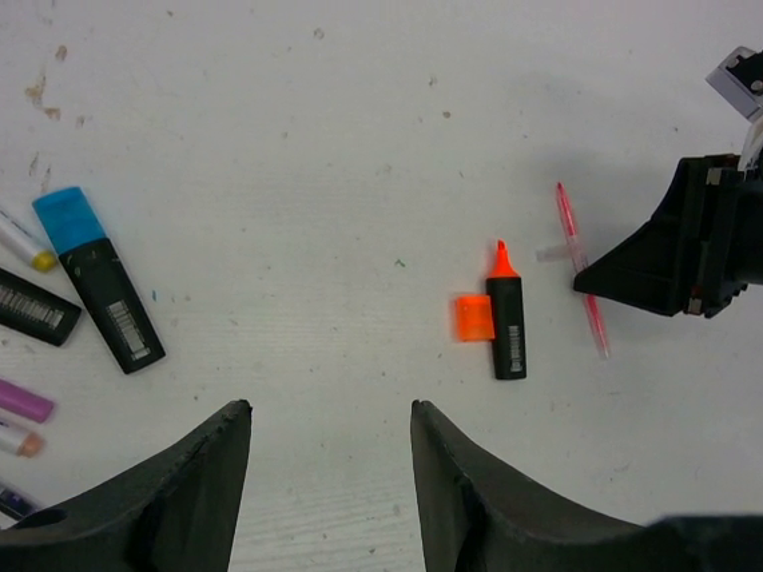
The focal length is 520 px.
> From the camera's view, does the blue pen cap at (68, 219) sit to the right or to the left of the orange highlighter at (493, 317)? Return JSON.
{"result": "left"}
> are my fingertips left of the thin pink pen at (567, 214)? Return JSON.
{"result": true}
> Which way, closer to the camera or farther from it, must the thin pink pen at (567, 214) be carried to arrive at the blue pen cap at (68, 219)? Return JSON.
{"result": "closer"}
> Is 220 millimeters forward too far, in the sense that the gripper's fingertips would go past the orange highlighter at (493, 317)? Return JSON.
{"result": true}
